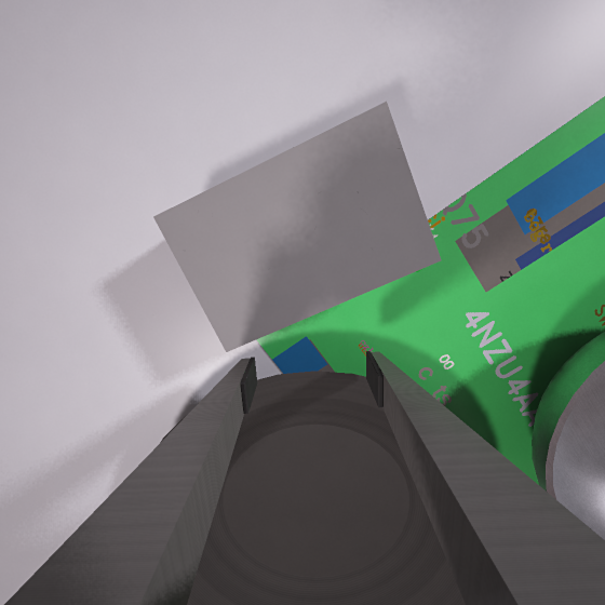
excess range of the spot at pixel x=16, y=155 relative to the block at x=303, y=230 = 0.030 metres.
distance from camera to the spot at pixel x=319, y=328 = 0.150 metres.
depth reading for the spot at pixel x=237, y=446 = 0.159 metres.
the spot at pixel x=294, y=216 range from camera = 0.103 metres.
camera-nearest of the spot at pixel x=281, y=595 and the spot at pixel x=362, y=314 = The spot at pixel x=362, y=314.
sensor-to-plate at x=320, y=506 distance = 0.170 metres.
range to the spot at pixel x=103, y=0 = 0.121 metres.
